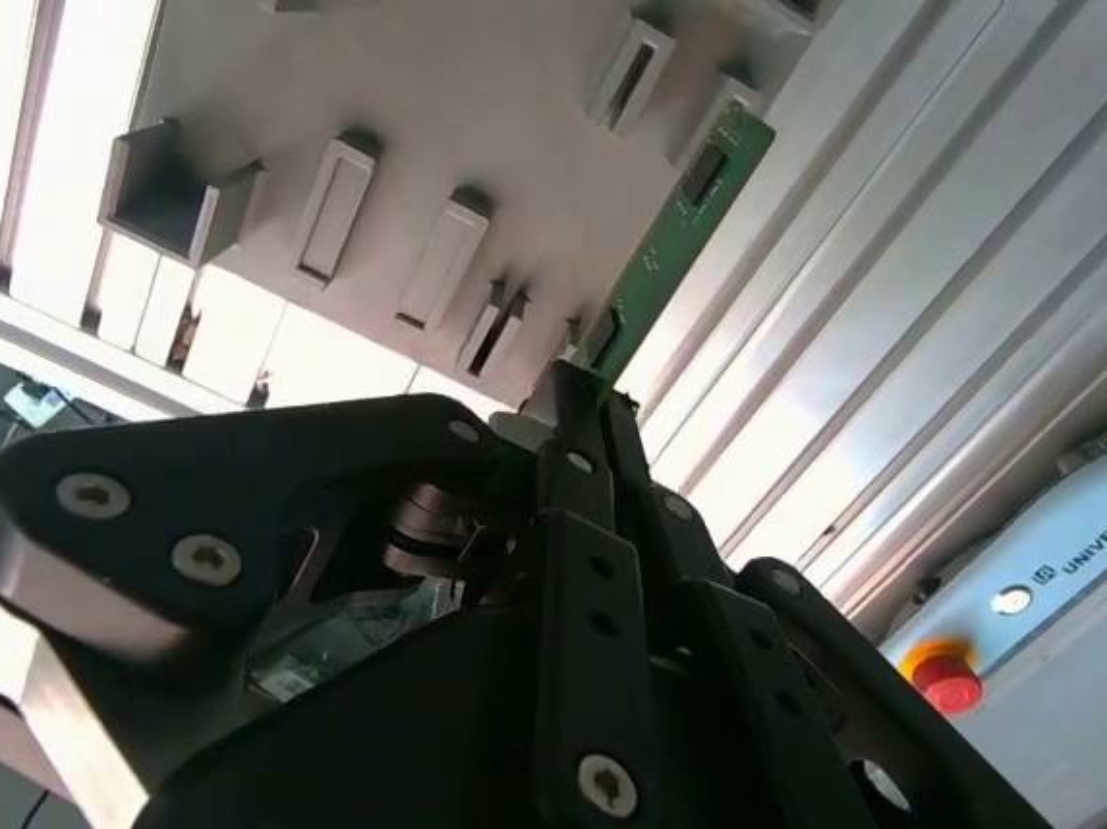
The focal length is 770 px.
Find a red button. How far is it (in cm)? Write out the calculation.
Position in the image: (945, 677)
Edges: (925, 658), (973, 706)
Apparent size = √((973 − 925)² + (706 − 658)²) = 68 px
True size ≈ 3.0 cm
Depth = focal length × true size / apparent size = 770 × 3.0 / 68 = 34.0 cm
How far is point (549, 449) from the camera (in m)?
0.125
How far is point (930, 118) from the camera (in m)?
0.283
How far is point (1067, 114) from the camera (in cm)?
28.0
